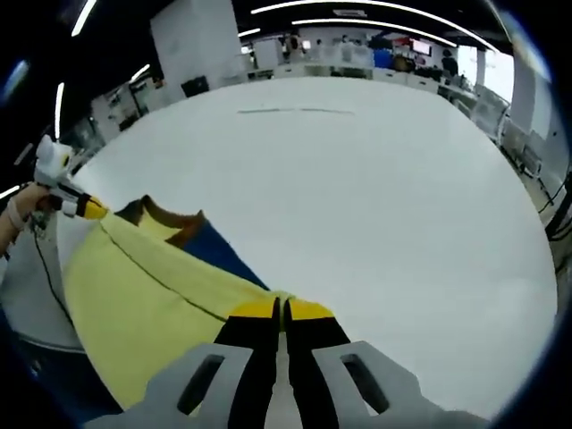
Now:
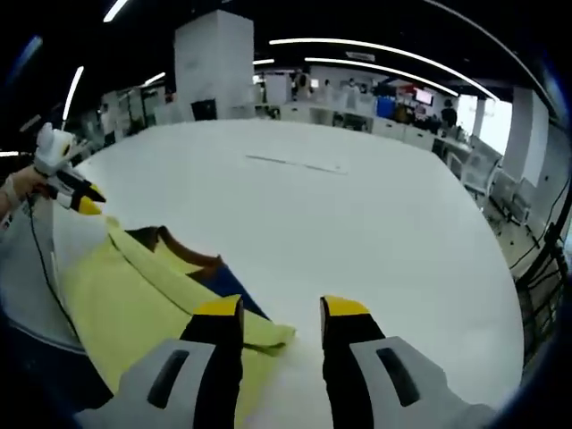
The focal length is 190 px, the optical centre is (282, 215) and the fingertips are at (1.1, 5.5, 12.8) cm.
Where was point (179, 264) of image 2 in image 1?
[159, 232]
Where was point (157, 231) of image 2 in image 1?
[141, 203]
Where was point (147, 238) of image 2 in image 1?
[132, 213]
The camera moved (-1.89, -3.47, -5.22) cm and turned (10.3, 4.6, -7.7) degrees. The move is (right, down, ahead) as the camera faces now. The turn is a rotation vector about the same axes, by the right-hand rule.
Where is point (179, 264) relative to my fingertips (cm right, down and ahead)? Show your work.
Same point in image 1: (159, 232)
Lens distortion: too large to triangulate
Depth ≈ 21.7 cm
Right of the camera ≈ -13.5 cm
Down from the camera ≈ 6.5 cm
Offset = (right, down, depth) - fingertips = (-13.5, 6.5, 21.7) - (1.1, 5.5, 12.8) = (-14.6, 1.0, 8.9) cm
If I closed now, would that point be between the fingertips? no
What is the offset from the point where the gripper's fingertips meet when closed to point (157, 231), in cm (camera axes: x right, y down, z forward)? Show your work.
Same point in image 1: (141, 203)
Lens distortion: too large to triangulate
Depth ≈ 25.7 cm
Right of the camera ≈ -19.9 cm
Down from the camera ≈ 2.6 cm
Offset = (right, down, depth) - fingertips = (-19.9, 2.6, 25.7) - (1.1, 5.5, 12.8) = (-21.0, -2.9, 12.9) cm
If I closed now, would that point be between the fingertips? no
